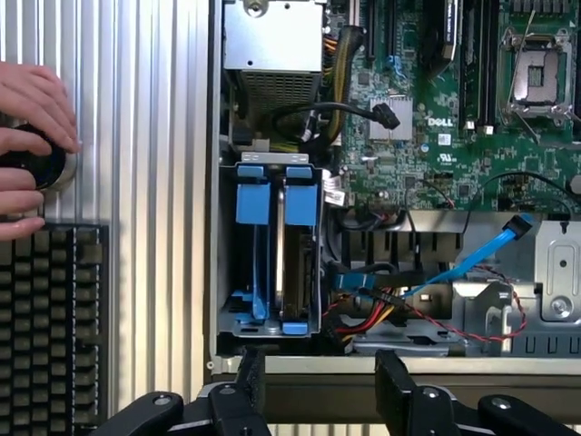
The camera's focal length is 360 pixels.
| the keyboard at pixel (50, 328) camera distance (centimeters) | 36.3 |
| closest between the spot at pixel (157, 421) and the disk at pixel (280, 263) | spot at pixel (157, 421) |
| the spot at pixel (153, 151) depth from viewpoint (centimeters) | 39.5 |
| the spot at pixel (24, 341) distance to camera (centimeters) | 36.0 |
| closer one (the spot at pixel (440, 34), the spot at pixel (461, 193)) | spot at pixel (440, 34) |
| camera range to the spot at pixel (346, 364) (centimeters) | 22.9 |
